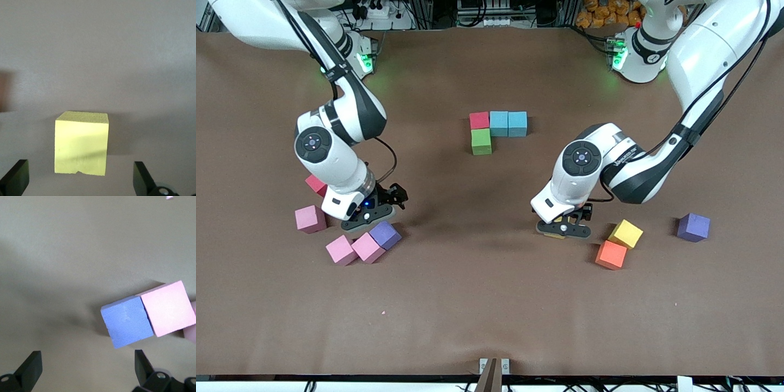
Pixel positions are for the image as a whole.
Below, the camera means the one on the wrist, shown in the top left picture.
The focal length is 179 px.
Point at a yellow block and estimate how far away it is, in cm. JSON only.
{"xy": [82, 142], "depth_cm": 19.9}
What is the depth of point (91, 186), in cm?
26.8
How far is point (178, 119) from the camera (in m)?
0.248
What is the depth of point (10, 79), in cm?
25.4
